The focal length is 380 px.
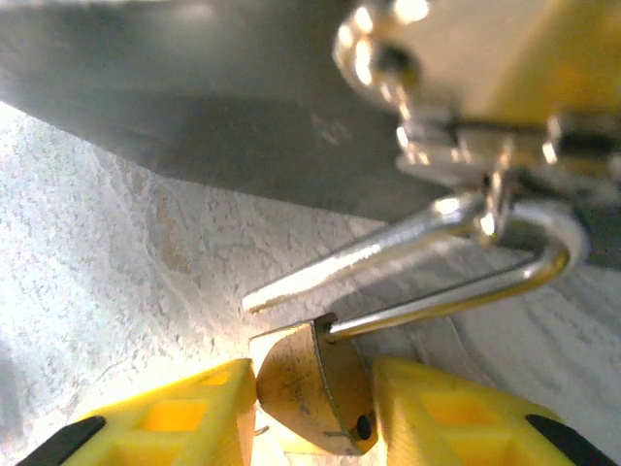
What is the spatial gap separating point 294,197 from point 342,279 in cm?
2.6

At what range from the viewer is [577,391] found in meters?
0.08

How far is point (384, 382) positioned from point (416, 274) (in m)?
0.03

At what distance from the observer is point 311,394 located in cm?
8.3

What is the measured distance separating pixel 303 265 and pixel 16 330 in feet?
0.42

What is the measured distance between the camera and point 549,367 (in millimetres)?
83

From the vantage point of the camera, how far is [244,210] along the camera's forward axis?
122 millimetres

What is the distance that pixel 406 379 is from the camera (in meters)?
0.08

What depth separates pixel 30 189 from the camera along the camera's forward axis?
16.8cm

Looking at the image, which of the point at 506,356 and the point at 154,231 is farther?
the point at 154,231

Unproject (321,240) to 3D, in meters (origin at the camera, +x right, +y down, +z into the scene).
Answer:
(0.003, 0.002, 0.110)

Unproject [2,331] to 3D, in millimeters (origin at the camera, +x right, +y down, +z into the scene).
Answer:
(-128, 41, 155)

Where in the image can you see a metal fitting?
(485, 146)

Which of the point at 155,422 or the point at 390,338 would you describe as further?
the point at 390,338

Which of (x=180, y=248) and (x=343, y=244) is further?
(x=180, y=248)

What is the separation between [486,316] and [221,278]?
0.08 m

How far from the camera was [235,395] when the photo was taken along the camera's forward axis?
2.83 inches

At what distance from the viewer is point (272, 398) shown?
0.09 meters

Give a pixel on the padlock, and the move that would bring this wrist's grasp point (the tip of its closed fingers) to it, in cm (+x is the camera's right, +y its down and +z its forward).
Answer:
(315,388), offset (0.0, -0.2, -1.1)
